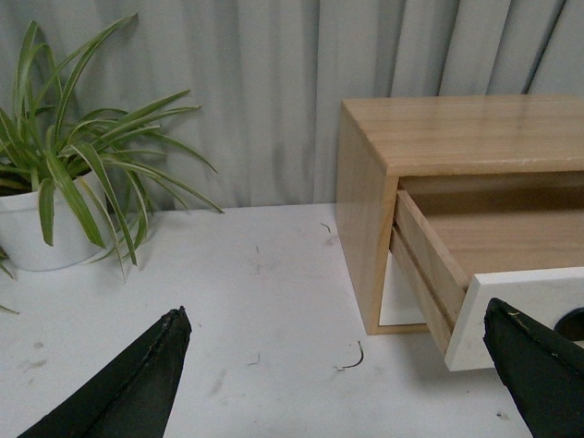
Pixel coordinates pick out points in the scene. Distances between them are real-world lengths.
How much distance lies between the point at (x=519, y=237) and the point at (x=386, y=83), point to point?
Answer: roughly 0.330 m
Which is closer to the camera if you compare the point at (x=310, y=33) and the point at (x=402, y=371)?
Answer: the point at (x=402, y=371)
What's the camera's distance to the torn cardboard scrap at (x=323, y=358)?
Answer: not in view
